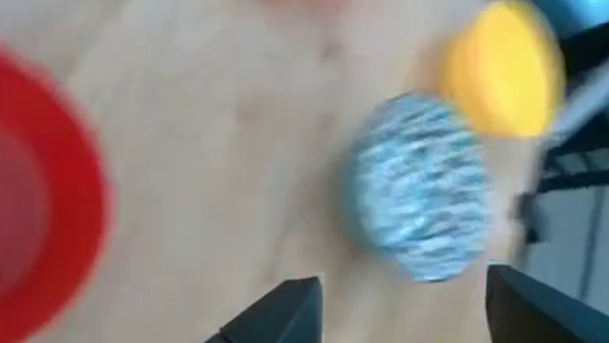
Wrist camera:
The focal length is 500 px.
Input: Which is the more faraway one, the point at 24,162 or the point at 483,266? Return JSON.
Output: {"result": "point at 483,266"}
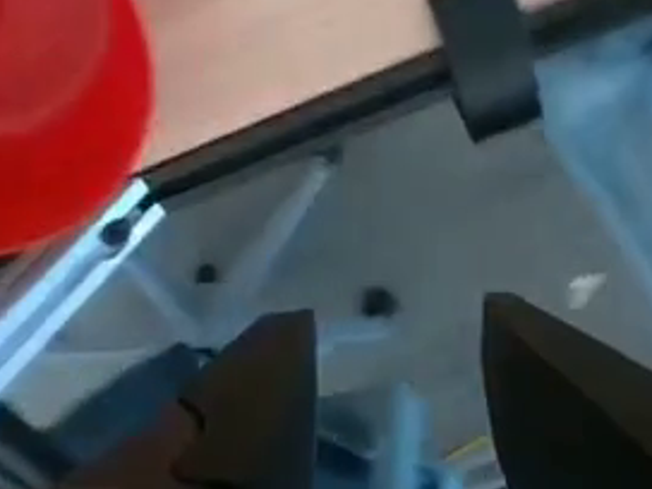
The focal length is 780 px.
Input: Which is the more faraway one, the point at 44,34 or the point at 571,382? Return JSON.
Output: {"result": "point at 44,34"}
